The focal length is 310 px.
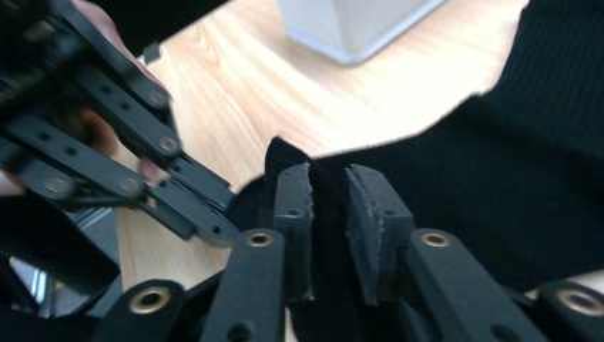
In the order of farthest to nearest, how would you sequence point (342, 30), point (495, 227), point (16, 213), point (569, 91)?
point (16, 213) > point (342, 30) > point (569, 91) > point (495, 227)

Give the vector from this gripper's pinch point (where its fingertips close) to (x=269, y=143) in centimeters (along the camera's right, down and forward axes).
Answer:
(-2.8, -2.3, 7.8)

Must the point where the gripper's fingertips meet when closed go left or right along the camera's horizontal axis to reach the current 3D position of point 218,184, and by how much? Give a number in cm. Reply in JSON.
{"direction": "left", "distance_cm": 4.3}

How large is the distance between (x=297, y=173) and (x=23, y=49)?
0.380 ft

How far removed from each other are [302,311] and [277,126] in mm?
138

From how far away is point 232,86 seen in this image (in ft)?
0.89

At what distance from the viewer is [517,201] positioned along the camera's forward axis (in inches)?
4.56

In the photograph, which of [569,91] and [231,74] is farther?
[231,74]

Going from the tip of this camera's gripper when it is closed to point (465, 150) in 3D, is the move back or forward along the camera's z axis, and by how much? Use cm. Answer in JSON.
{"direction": "forward", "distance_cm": 3.4}

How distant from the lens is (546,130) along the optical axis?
122mm

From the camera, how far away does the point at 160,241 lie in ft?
0.62

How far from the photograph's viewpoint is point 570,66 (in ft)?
0.50

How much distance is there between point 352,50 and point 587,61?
128mm

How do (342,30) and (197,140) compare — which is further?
(197,140)

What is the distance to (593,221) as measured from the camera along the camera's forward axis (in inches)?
4.56

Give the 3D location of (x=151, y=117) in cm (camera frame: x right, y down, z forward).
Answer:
(-6.5, -2.3, 13.3)

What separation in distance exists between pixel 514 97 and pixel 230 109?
0.624 ft

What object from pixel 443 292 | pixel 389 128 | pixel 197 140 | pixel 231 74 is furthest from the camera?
pixel 231 74

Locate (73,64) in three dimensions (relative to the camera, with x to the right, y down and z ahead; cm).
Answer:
(-9.3, -4.3, 12.5)

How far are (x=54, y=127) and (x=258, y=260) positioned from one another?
118mm

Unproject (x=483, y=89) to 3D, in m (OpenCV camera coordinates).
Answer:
(0.103, -0.046, 0.174)

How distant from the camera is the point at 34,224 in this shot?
0.35 metres

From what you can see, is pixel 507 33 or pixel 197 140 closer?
pixel 507 33

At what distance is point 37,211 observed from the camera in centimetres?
35.5

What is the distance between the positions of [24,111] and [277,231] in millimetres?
115

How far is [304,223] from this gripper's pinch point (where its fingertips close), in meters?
0.04

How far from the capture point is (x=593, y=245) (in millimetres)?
112
